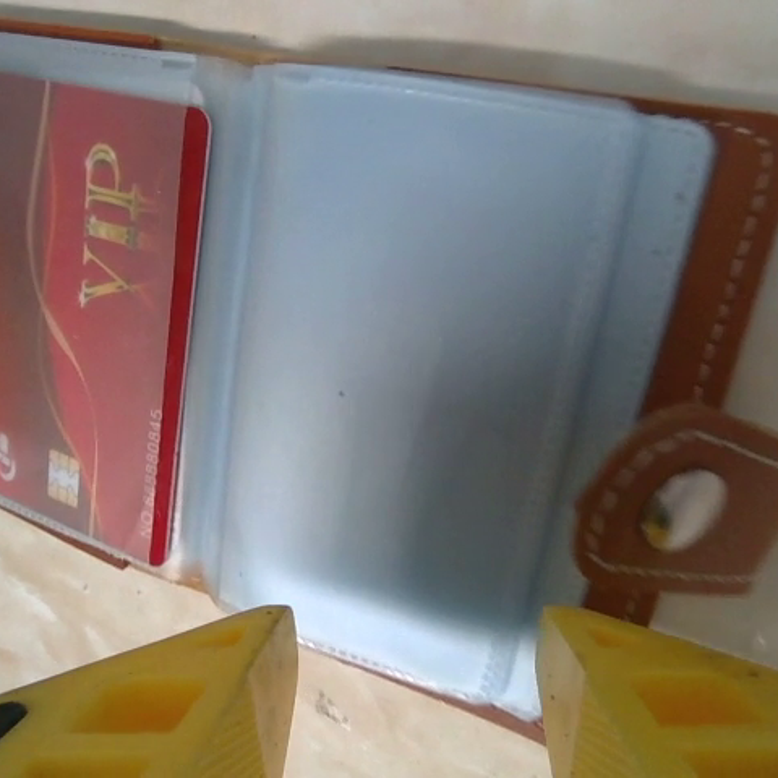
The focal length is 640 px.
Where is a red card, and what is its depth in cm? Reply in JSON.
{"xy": [86, 193], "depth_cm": 11.3}
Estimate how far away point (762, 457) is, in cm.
8.9
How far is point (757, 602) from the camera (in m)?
0.099
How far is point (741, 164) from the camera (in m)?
0.084
